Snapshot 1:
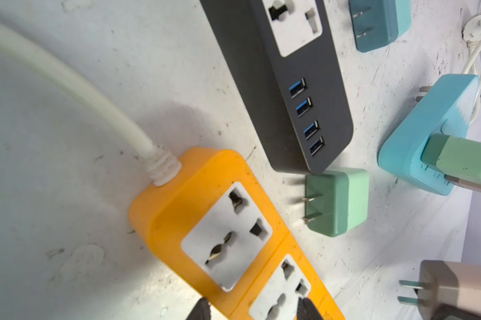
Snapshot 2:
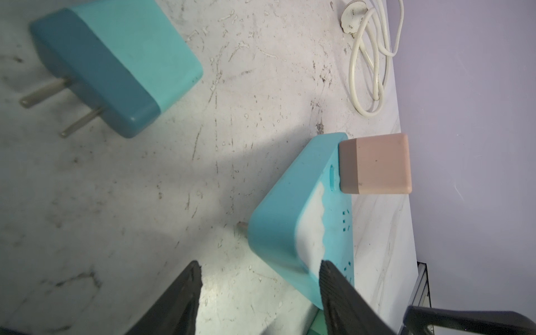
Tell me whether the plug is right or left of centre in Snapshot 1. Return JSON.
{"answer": "right"}
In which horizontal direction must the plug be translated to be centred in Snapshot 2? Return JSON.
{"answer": "right"}
